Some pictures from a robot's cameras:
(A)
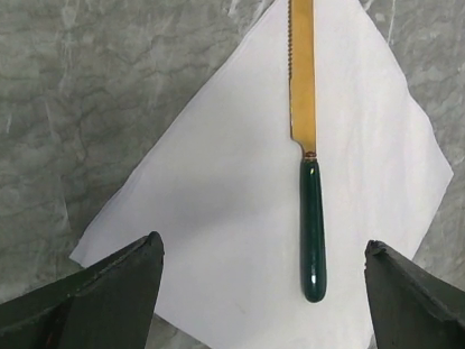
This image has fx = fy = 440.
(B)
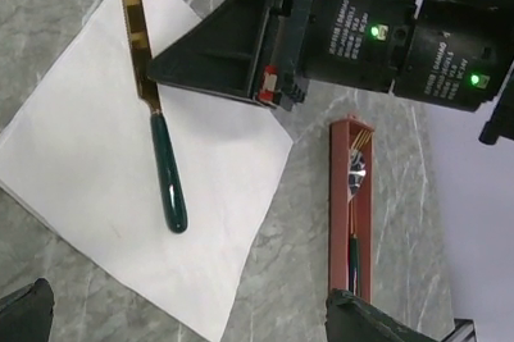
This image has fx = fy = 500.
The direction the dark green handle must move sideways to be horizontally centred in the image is right.
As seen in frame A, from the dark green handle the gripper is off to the left.
